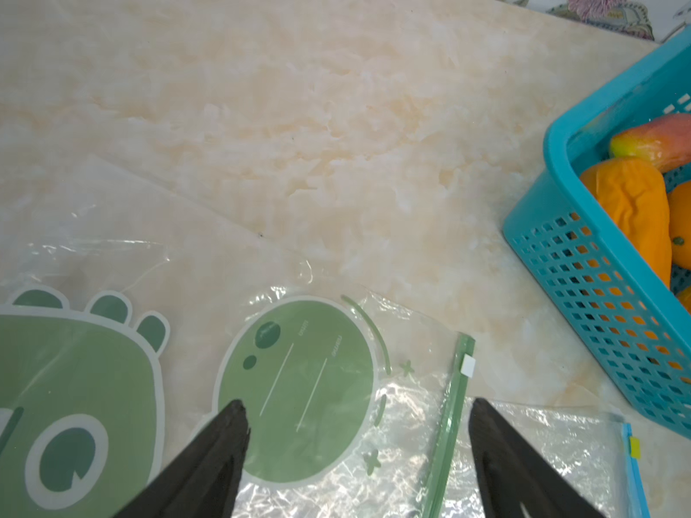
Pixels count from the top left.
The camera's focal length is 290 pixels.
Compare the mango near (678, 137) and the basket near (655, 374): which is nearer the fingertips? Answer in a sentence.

Closer one's the basket.

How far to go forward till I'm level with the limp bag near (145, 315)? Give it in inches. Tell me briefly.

3.8 in in the pointing direction.

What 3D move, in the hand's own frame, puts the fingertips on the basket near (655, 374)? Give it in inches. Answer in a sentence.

You'd move 8.1 in right, 2.9 in down and 3.2 in forward.

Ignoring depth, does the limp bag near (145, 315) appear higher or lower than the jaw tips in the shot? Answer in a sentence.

In the shot, the limp bag near (145, 315) appears higher than the jaw tips.

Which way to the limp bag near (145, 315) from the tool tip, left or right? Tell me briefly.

Left for the limp bag near (145, 315).

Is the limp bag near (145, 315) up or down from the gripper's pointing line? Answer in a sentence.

You'd move down.

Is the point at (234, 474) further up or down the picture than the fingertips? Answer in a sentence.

The point at (234, 474) is further down in the picture.

